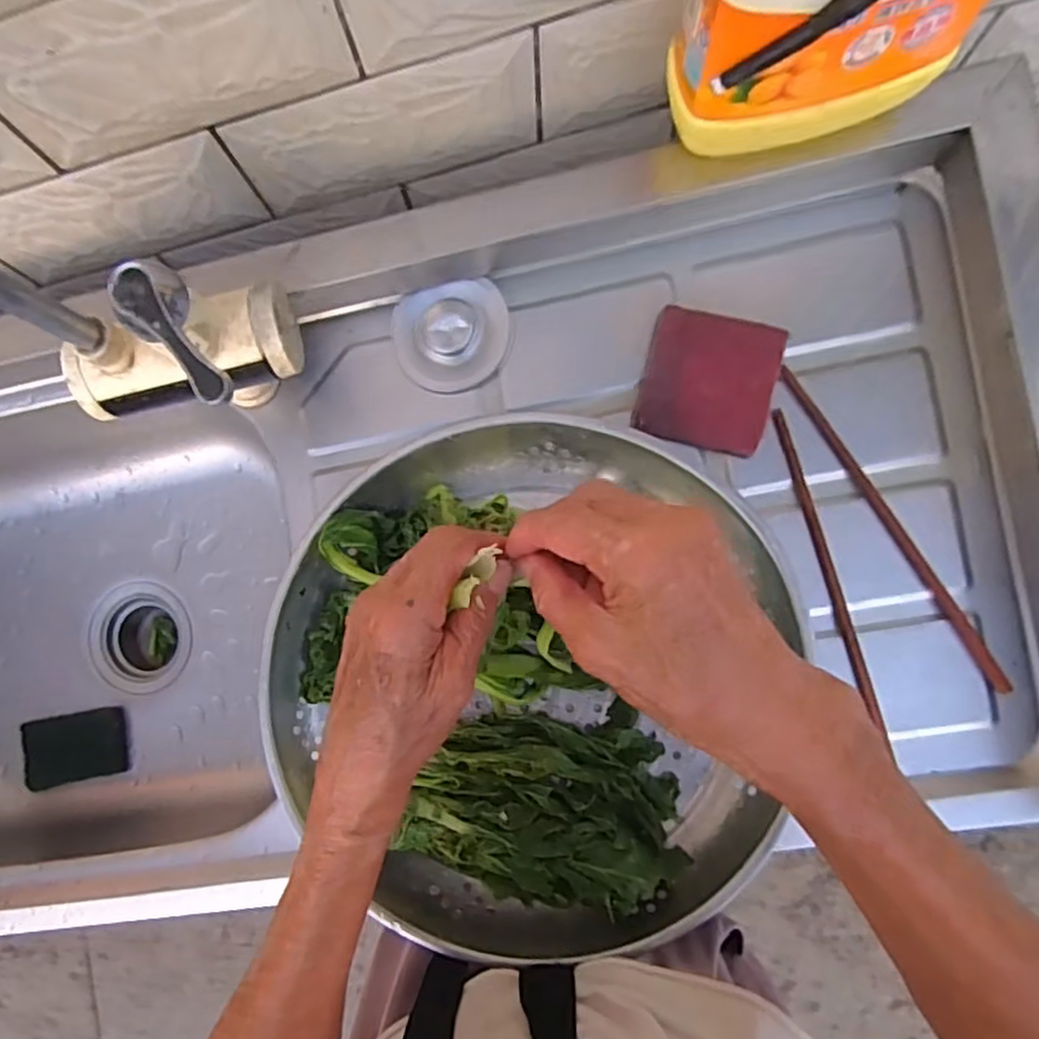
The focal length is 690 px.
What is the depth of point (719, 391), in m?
0.458
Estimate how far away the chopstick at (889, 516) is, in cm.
45.1
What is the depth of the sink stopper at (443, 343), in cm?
49.6
